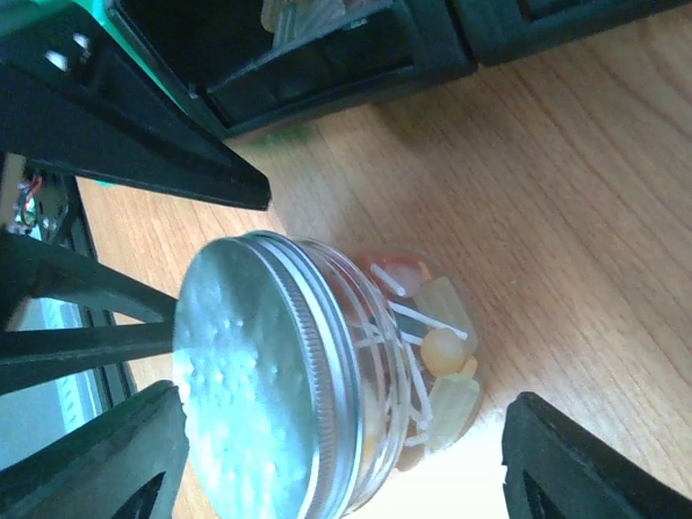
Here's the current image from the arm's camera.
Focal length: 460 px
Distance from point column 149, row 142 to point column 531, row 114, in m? The distance is about 0.114 meters.
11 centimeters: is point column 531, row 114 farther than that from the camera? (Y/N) Y
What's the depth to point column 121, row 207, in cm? I'd say 32.5 centimeters.
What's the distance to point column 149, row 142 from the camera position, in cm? Approximately 11.3 centimeters.
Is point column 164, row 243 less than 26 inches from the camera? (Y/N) Y
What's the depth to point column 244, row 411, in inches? 4.7 inches.
